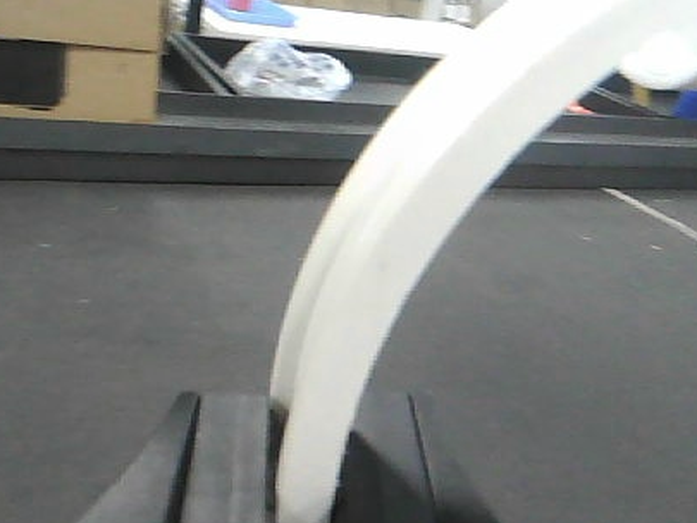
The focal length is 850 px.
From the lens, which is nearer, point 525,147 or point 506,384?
point 506,384

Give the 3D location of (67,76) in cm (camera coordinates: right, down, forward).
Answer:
(-33.0, -21.8, 96.7)

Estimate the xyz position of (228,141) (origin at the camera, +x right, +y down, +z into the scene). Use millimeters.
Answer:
(-151, -150, 1047)

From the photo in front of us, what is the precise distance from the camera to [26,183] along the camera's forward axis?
0.958 metres

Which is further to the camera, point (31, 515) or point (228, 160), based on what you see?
point (228, 160)

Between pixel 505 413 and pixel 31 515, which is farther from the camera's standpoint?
pixel 505 413

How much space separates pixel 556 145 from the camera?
124.7 cm

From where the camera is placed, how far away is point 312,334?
0.324 ft

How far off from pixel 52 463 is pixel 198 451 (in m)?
0.521

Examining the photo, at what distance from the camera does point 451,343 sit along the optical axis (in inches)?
32.03

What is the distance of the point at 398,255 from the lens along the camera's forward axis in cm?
9.2

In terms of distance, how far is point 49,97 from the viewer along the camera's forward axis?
3.186 ft

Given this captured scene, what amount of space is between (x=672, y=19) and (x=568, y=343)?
80.1 cm

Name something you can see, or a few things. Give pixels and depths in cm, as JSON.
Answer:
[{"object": "thinner white curved strap", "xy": [446, 176], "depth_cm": 9.0}]

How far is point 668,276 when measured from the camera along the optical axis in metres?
1.058

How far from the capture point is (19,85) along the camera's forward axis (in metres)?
0.951

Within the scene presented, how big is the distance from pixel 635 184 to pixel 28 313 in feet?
3.143

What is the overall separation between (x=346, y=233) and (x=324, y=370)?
16mm
